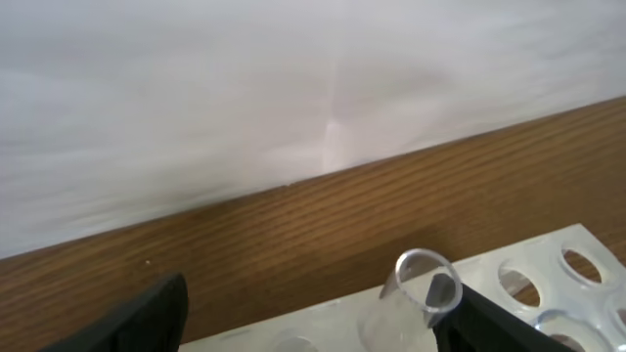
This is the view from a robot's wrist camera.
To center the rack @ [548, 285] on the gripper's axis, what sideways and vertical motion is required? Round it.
0.16m to the right / 0.09m down

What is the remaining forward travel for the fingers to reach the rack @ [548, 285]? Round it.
Approx. 0.09m

